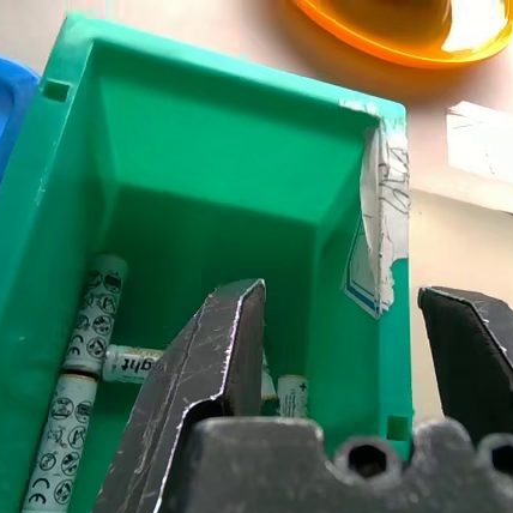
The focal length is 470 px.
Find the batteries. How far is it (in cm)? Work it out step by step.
Location: (78, 403)
Opposite edges: (39, 443), (80, 454)
Size in pixels = √((80 - 39)² + (454 - 443)²) = 42 px
Real size ≈ 1.3 cm
Distance from the camera = focal length × real size / size in pixels = 470 × 1.3 / 42 = 14.5 cm
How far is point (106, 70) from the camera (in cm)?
14.9
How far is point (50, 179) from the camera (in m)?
0.126
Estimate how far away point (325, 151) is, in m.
0.176
